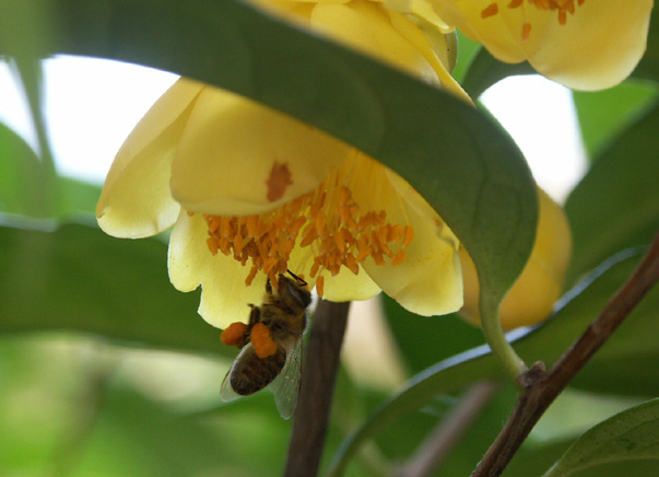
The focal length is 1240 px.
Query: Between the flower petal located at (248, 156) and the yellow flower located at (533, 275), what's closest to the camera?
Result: The flower petal.
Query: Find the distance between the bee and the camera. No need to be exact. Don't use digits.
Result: Fourteen centimetres.
